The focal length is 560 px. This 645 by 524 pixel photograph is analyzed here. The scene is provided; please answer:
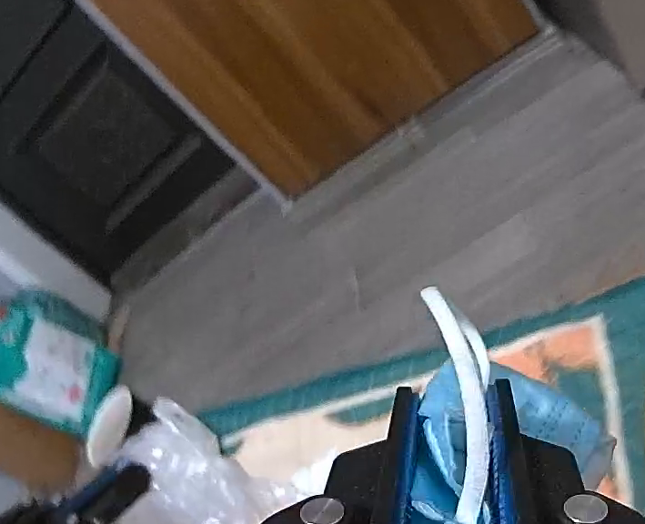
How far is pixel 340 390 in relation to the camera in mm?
464

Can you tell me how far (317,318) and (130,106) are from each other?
0.967m

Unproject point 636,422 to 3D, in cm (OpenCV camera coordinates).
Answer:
(17.1, 9.2, 26.8)

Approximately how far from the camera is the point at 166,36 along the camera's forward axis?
90.5 centimetres

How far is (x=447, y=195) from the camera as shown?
0.941m

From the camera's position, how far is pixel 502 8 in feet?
2.876

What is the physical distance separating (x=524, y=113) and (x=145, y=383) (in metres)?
1.073

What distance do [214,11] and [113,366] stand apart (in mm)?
988

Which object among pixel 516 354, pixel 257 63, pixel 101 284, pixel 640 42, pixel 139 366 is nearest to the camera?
pixel 516 354

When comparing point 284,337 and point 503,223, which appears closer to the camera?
point 503,223

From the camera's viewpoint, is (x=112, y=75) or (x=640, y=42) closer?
(x=640, y=42)

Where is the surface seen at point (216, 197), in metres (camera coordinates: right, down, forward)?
(-0.331, -0.193, 1.696)

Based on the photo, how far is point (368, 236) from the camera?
1.030m

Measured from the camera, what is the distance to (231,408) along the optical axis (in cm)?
55.9

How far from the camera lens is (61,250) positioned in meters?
1.844

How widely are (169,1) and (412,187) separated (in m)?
0.560

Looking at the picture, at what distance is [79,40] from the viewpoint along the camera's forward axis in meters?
1.412

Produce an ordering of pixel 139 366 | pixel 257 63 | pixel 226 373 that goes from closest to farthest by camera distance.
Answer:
1. pixel 257 63
2. pixel 226 373
3. pixel 139 366

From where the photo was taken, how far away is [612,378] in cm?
29.5

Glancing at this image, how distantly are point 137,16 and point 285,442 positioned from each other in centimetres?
76.2

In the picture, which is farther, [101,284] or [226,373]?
[101,284]

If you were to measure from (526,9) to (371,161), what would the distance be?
412 millimetres

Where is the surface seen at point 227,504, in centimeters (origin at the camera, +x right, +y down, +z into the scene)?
(-5.3, 12.1, 26.6)
